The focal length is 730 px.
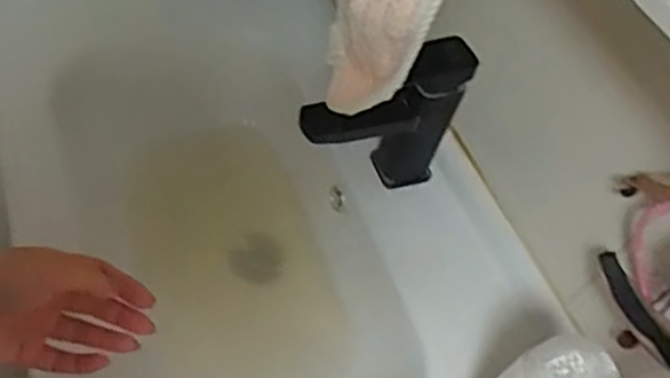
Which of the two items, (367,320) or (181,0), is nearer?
(367,320)

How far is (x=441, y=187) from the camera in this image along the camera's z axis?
0.804 meters

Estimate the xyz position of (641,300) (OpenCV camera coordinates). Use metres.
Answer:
(0.227, 0.082, 0.621)

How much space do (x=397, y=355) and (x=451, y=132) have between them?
231mm

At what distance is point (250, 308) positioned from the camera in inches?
32.63

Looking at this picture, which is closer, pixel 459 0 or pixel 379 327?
pixel 459 0

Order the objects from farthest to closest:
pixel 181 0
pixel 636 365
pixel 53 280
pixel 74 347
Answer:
pixel 181 0 > pixel 636 365 > pixel 74 347 > pixel 53 280

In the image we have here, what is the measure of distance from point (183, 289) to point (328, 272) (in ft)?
0.541

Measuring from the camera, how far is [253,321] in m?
0.822

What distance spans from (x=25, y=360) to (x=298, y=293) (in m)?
0.413

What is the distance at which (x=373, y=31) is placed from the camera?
1.425 feet

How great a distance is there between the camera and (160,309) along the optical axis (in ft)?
2.683

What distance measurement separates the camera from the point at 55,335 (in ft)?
1.541

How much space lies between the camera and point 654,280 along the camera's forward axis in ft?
2.007

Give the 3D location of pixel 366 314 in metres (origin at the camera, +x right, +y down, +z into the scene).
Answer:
(0.029, 0.130, 0.808)

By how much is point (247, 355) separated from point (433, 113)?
1.058ft

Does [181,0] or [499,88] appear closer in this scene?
[499,88]

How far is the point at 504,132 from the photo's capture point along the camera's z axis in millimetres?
760

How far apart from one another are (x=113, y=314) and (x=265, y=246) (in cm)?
38.2

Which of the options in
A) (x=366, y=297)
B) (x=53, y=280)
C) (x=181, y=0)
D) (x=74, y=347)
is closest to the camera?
(x=53, y=280)

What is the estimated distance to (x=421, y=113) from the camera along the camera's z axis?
0.717 metres

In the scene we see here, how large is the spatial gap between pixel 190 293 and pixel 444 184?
30.3 cm

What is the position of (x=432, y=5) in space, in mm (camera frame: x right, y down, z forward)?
(50, -96, 391)
